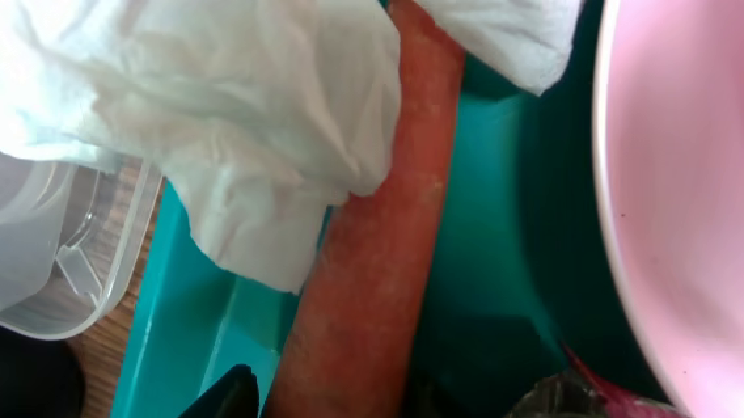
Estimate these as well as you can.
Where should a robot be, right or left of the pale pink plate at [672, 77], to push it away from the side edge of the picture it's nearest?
right
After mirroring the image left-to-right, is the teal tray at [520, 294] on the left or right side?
left
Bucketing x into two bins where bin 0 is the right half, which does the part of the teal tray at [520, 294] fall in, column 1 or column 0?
column 0
